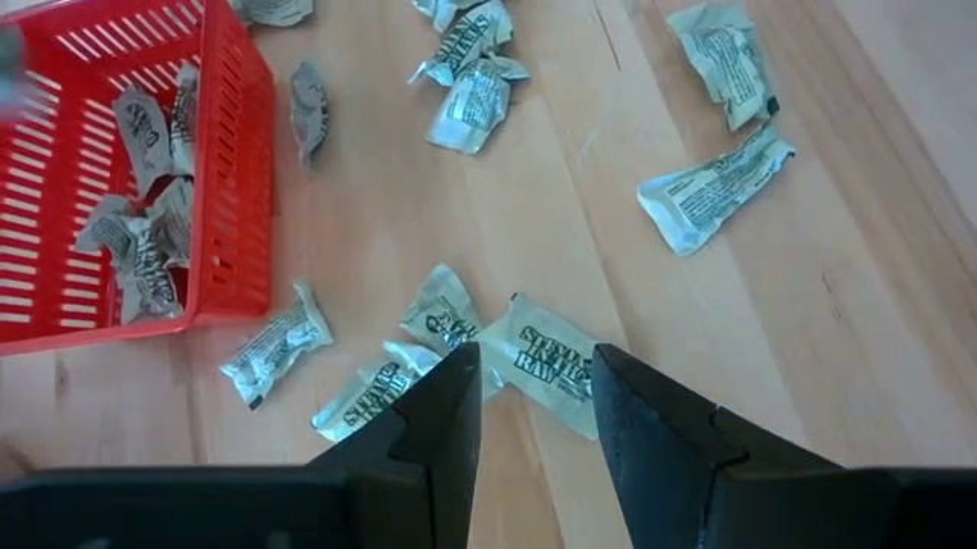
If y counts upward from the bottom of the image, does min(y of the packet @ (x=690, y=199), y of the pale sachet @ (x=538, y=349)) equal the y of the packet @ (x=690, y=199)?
No.
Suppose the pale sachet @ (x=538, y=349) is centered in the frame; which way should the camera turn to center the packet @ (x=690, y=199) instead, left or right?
Right.
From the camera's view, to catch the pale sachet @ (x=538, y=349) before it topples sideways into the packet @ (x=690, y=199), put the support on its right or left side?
Right.
